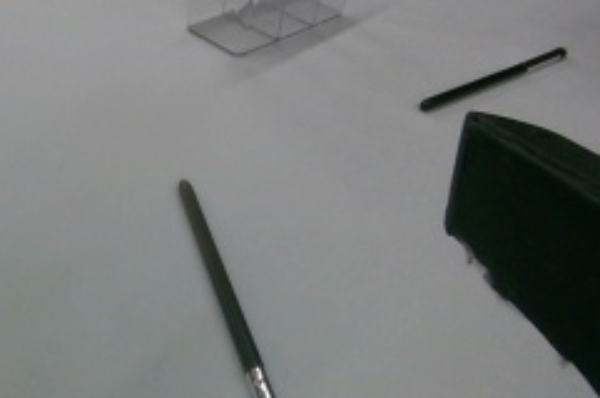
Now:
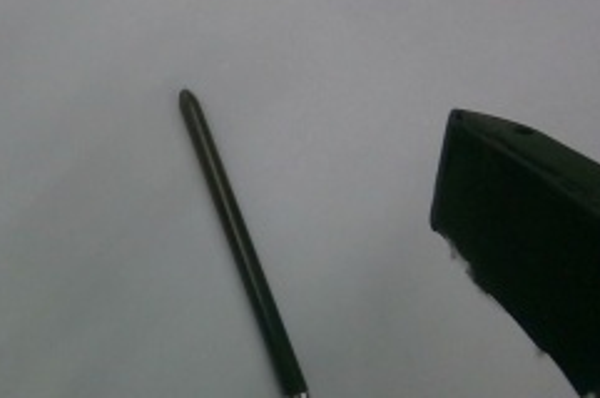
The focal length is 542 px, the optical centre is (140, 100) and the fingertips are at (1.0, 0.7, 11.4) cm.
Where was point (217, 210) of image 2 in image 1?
[201, 254]
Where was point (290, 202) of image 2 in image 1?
[259, 255]
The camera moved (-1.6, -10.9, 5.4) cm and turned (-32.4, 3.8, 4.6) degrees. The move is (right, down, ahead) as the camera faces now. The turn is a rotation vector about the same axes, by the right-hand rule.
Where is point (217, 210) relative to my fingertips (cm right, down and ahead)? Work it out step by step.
In image 1: (201, 254)
Lens distortion: small
With the camera's turn undone = (201, 254) rotated by (32.4, -3.8, -4.6) degrees = (164, -65)
Parallax in y = -65 - 210 = -275 px
Pixels from centre = -65 - 100 = -165 px
Depth = (focal length × move down - pixels from centre × move ahead) / parallax = (542 × (-10.9) - (-165) × 5.4) / (-275) = (-5907.8 - (-891)) / (-275) = -5016.8 / (-275) = 18.2 cm
Right of the camera = (x - centre x) × depth / focal length = (217 - 140) × 18.2 / 542 = 2.6 cm
Down from the camera = (y - centre y) × depth / focal length = (210 - 100) × 18.2 / 542 = 3.7 cm
Offset = (right, down, depth) - fingertips = (2.6, 3.7, 18.2) - (1.0, 0.7, 11.4) = (1.6, 3.0, 6.8) cm
Between the fingers? no
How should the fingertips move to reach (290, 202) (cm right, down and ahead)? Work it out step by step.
In image 1: (259, 255)
Lens distortion: small
With the camera's turn undone = (259, 255) rotated by (32.4, -3.8, -4.6) degrees = (221, -68)
Parallax in y = -68 - 202 = -270 px
Pixels from centre = -68 - 100 = -168 px
Depth = (focal length × move down - pixels from centre × move ahead) / parallax = (542 × (-10.9) - (-168) × 5.4) / (-270) = (-5907.8 - (-907.2)) / (-270) = -5000.6 / (-270) = 18.5 cm
Right of the camera = (x - centre x) × depth / focal length = (290 - 140) × 18.5 / 542 = 5.1 cm
Down from the camera = (y - centre y) × depth / focal length = (202 - 100) × 18.5 / 542 = 3.5 cm
Offset = (right, down, depth) - fingertips = (5.1, 3.5, 18.5) - (1.0, 0.7, 11.4) = (4.1, 2.8, 7.1) cm
Between the fingers? no
